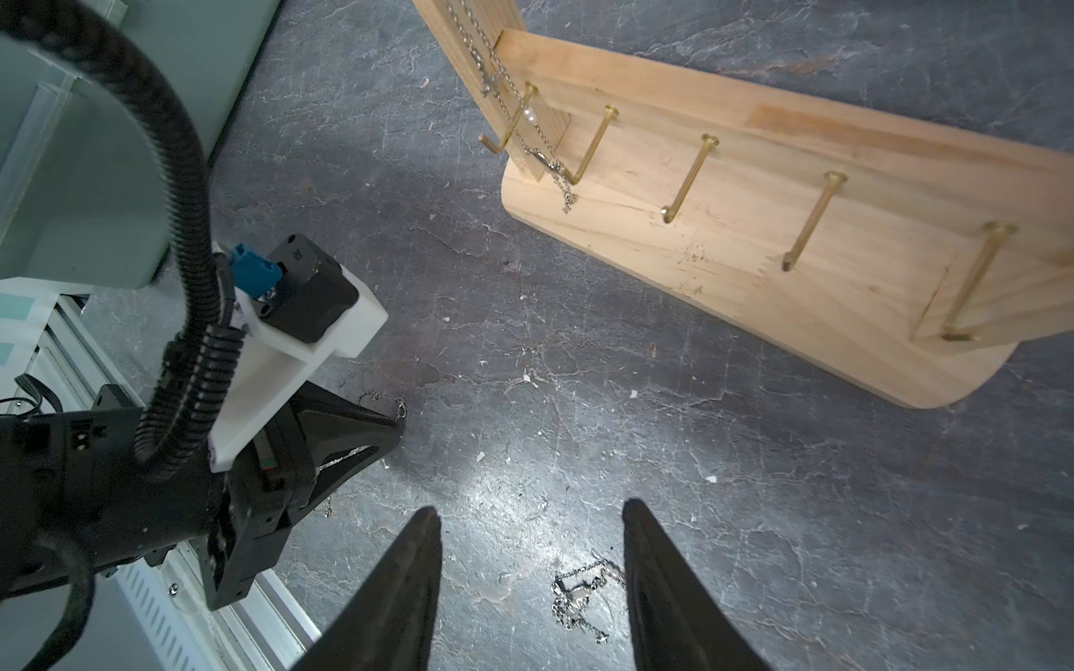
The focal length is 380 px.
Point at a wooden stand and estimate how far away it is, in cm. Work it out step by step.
Location: (908, 297)
Edge pixels: (744, 328), (799, 94)
Apparent span = √((799 − 744)² + (328 − 94)²) = 240 px
Real span ≈ 10.4 cm
Depth = focal length × real span ÷ apparent span = 380 × 10.4 ÷ 240 = 16.5 cm
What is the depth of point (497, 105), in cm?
17.6
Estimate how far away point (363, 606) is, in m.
0.067
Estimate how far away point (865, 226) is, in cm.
17.8
